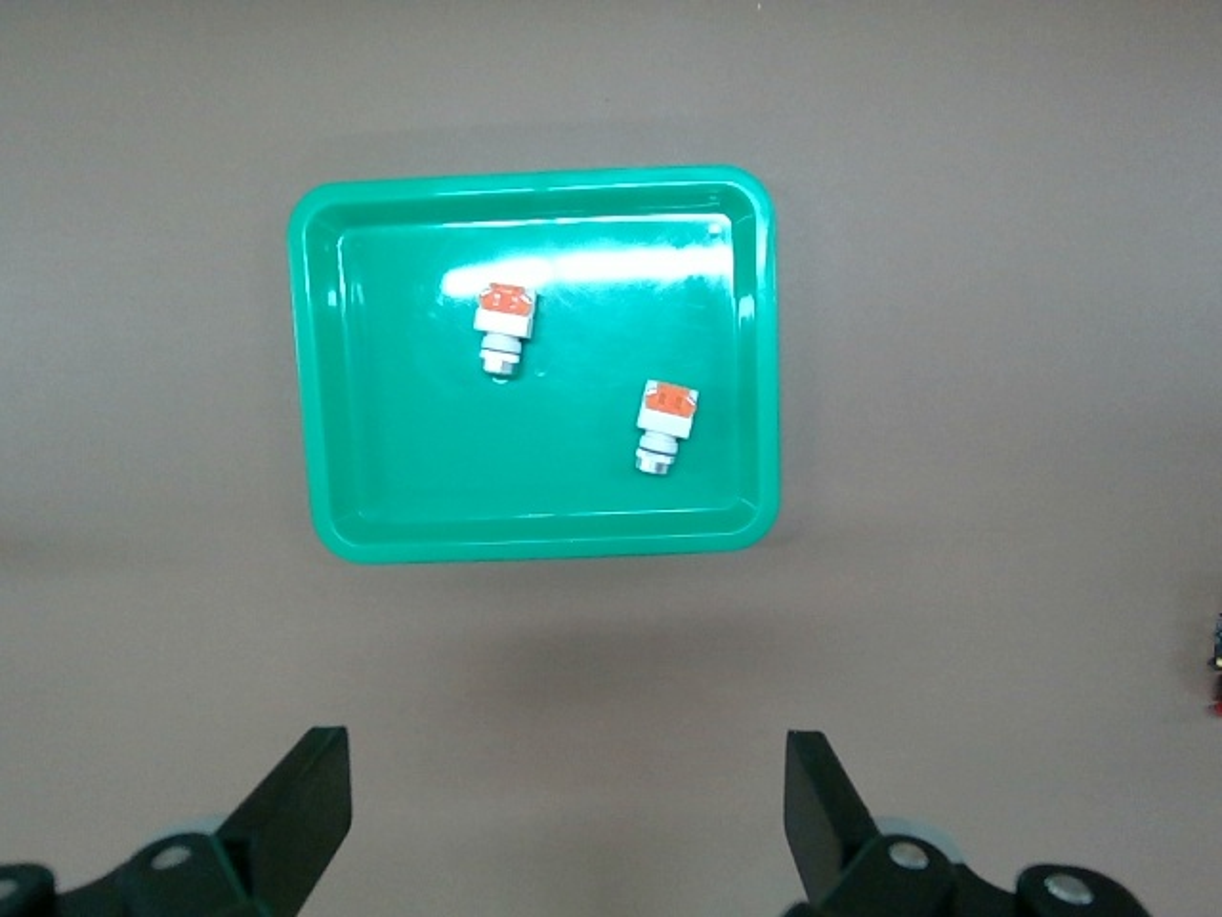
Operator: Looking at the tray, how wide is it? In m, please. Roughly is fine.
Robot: 0.33 m
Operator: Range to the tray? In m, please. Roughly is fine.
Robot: 0.55 m
